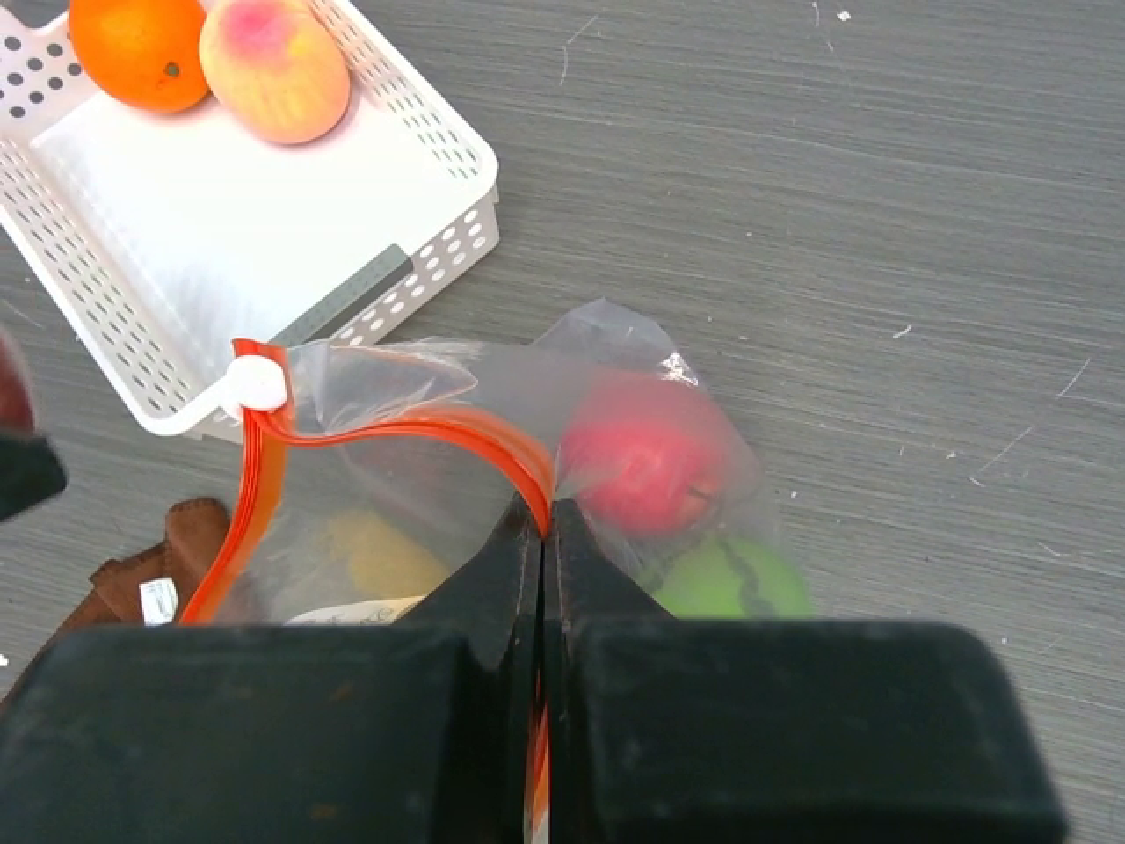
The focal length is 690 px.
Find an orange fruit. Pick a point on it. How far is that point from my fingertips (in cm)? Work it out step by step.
Where the fingertips would meet: at (542, 512), depth ≈ 14.9 cm
Orange fruit: at (141, 44), depth ≈ 39.2 cm
Ahead = object depth − fingertip depth = 39.2 − 14.9 = 24.3 cm
Right of the fingertips ≈ -23.4 cm
Down from the fingertips ≈ -23.9 cm
Distance = √(ahead² + right² + down²) = √(24.3² + (-23.4)² + (-23.9)²) = 41.3 cm
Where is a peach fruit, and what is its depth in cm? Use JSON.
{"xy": [273, 71], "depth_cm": 37.9}
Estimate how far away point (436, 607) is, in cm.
8.7
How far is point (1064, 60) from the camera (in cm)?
41.5
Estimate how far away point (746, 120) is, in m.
0.422
